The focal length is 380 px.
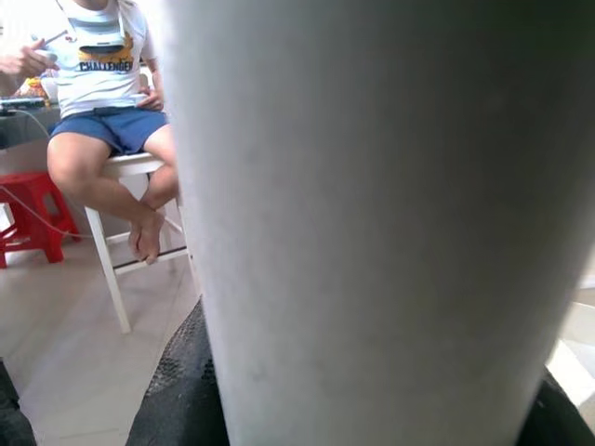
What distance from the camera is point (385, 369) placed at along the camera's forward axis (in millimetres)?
56

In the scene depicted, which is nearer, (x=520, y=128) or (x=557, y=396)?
(x=520, y=128)

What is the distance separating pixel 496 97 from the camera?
0.042 meters

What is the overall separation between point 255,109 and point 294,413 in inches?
1.88

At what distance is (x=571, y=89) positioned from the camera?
0.042 meters

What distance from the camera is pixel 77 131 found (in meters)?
1.088

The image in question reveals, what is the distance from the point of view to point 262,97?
45 mm

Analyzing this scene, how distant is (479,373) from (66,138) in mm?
1231

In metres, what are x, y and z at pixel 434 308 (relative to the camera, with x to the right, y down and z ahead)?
(0.019, 0.012, 0.051)

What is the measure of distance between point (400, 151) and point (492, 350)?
0.110 ft

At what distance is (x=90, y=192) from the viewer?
42.29 inches

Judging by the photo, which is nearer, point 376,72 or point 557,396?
point 376,72

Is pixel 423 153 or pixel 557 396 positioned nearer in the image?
pixel 423 153

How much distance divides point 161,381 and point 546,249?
0.201ft

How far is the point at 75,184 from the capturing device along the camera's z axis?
104.1 centimetres

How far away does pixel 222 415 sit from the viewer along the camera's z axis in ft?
0.210

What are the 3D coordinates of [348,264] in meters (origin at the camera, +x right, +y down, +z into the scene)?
(0.007, 0.006, 0.050)

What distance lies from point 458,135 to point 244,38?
2.7cm

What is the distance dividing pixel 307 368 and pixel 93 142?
3.981ft

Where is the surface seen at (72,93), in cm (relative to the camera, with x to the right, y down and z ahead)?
(-70.9, -39.7, 118.3)

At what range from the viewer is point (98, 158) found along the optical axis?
1085 mm
